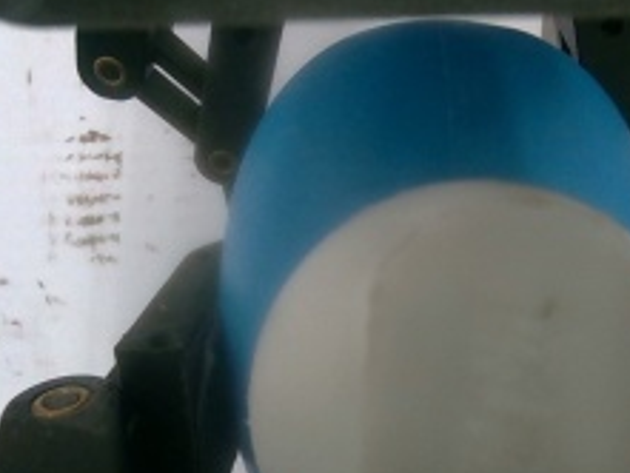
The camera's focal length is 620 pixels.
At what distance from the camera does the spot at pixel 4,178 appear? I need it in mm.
350
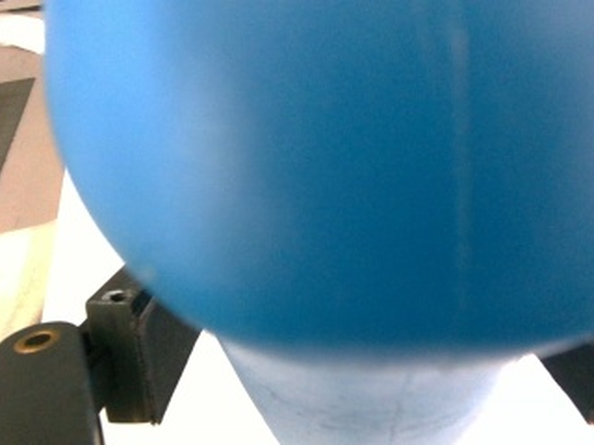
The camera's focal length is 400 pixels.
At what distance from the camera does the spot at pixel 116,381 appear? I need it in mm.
72
